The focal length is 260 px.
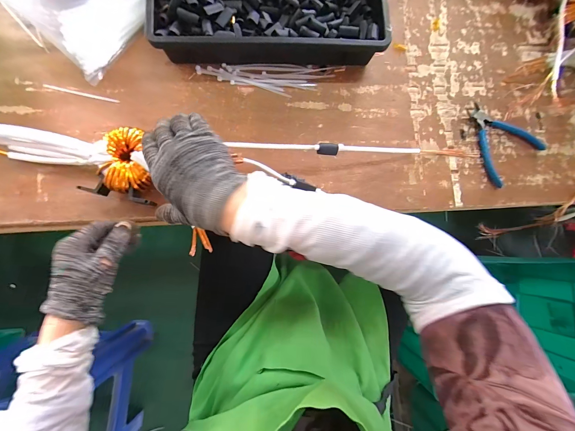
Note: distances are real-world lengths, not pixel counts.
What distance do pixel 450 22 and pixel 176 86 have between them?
522 millimetres

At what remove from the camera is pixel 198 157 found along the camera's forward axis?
256 millimetres

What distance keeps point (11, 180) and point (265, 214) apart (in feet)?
1.398

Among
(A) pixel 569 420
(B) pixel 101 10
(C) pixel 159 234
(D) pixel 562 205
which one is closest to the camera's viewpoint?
(A) pixel 569 420

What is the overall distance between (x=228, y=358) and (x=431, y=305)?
34.8cm

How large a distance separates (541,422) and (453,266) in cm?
10.9

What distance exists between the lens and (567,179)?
0.459 metres

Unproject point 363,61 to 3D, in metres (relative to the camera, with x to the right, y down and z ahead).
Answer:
(0.134, -0.272, 0.460)

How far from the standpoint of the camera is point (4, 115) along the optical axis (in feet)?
1.329

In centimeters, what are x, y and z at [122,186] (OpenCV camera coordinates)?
(-23.0, -4.1, 36.3)

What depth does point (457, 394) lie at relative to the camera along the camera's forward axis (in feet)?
0.646

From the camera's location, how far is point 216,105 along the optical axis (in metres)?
0.436

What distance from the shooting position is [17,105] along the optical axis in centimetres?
40.9

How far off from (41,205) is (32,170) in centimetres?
6.0

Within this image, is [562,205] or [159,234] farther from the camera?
[159,234]

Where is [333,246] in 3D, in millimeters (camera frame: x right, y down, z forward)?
(42, 28, 236)

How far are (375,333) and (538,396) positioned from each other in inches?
14.74

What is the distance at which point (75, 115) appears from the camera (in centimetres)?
41.4

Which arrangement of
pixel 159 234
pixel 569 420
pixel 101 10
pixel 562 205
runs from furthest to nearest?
pixel 159 234
pixel 562 205
pixel 101 10
pixel 569 420

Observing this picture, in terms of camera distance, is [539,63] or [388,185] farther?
[539,63]

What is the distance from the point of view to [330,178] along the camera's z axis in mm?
434

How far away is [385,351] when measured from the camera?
0.518m

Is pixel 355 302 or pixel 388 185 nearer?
pixel 388 185
